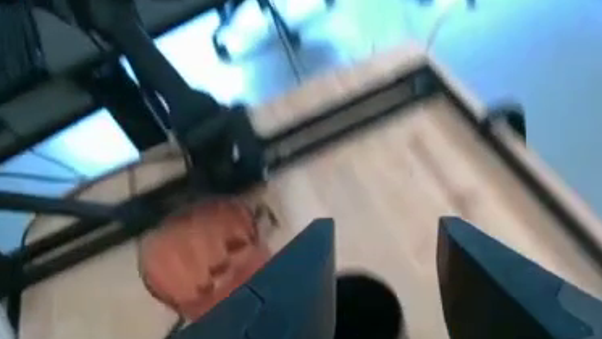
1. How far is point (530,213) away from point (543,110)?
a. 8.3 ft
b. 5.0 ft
b. 5.0 ft
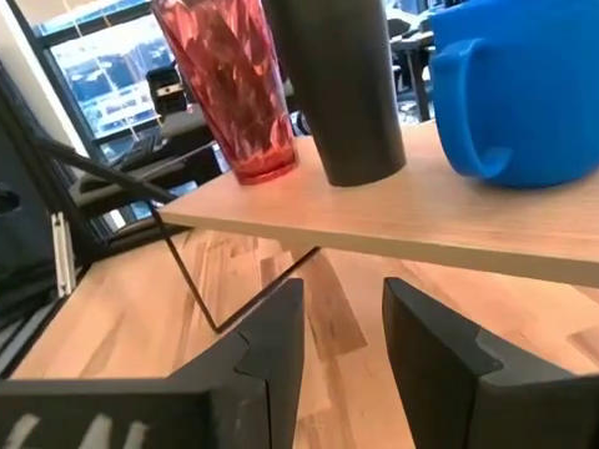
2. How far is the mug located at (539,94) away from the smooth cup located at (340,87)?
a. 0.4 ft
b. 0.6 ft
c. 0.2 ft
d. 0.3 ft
a. 0.4 ft
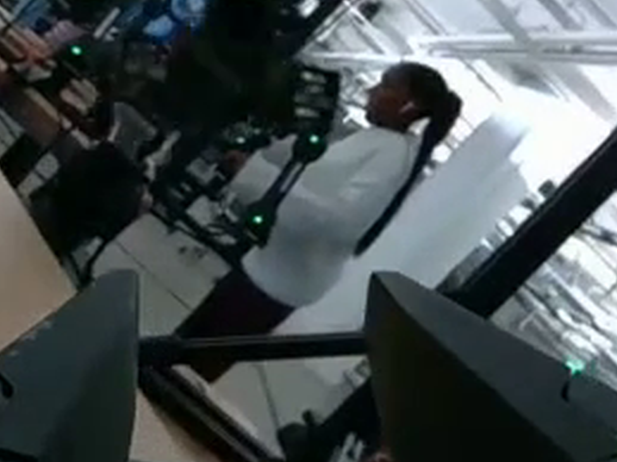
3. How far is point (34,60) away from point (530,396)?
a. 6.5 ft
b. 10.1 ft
a. 6.5 ft
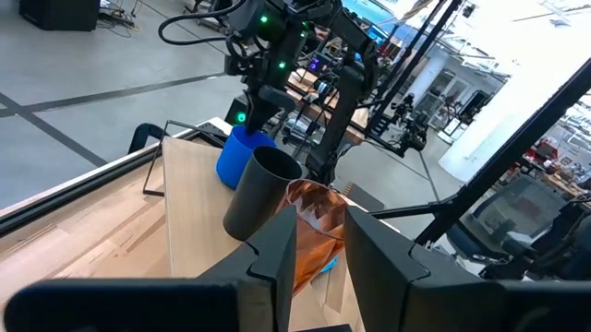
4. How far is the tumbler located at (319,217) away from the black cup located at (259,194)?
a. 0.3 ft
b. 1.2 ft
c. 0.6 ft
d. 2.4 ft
a. 0.3 ft
